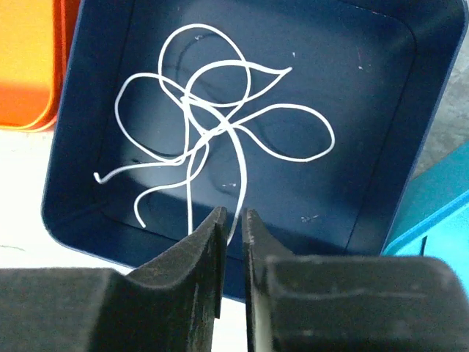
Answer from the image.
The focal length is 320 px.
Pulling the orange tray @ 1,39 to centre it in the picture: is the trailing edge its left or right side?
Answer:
left
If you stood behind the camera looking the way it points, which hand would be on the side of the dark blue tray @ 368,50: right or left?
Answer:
right
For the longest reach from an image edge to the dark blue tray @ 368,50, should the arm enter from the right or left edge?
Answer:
left
